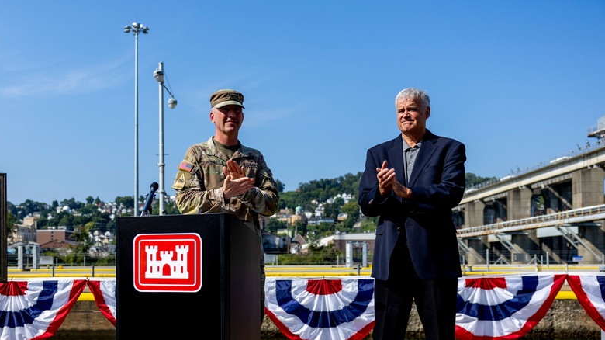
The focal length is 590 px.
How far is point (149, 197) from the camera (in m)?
3.268
